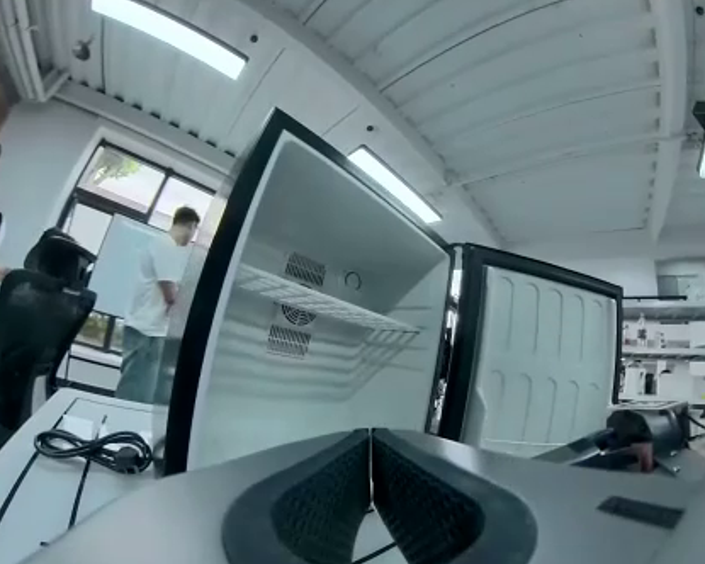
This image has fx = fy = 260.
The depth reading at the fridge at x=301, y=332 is 50.3 cm.
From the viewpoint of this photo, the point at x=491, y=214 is 288.0 cm away.
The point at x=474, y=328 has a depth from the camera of 42.1 cm.
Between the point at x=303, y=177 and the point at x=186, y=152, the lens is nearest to the point at x=303, y=177.
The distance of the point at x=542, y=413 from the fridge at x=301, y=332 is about 50.2 cm.
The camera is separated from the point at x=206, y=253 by 22.3 cm.
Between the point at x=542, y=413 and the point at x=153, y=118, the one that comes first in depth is the point at x=542, y=413.
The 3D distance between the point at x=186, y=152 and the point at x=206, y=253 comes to 329.2 cm.
